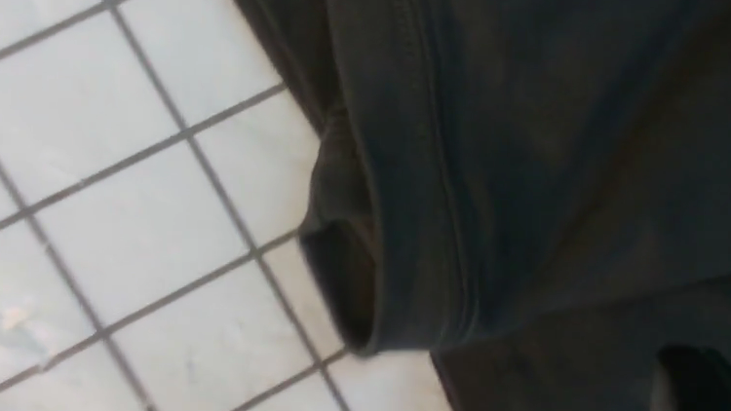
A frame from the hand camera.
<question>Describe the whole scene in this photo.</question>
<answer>Dark cloth with a stitched hem covers the right side of the view, and its edge curls open near the middle. Beneath it is a surface of white square tiles with dark grout lines. The picture is somewhat blurry, and a very dark shape sits at the lower right edge.</answer>
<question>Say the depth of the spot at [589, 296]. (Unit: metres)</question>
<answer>0.231 m.</answer>
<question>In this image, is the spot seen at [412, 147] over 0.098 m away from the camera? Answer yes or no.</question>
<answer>Yes.</answer>
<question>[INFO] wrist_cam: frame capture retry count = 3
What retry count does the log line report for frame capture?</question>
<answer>3</answer>
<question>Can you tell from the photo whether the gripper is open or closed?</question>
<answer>No, it can't be made out.</answer>
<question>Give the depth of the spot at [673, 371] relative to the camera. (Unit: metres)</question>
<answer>0.106 m.</answer>
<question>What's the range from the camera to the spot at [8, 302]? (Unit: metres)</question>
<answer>0.249 m.</answer>
